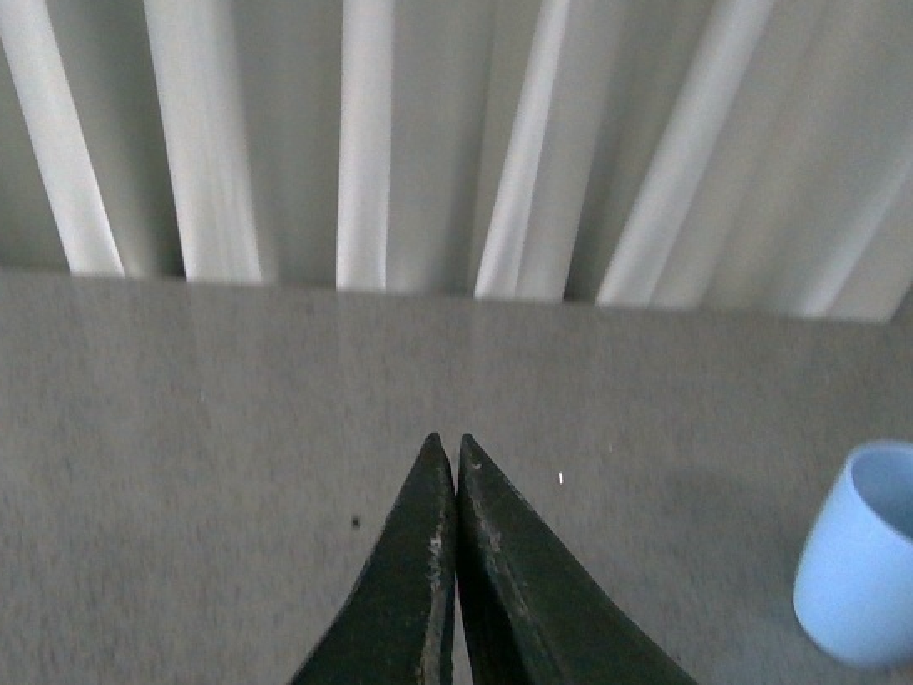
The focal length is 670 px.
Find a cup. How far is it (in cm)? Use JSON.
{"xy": [855, 568], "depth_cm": 32.5}
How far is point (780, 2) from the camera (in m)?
0.478
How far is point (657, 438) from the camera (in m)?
0.493
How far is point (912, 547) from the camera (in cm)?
29.7
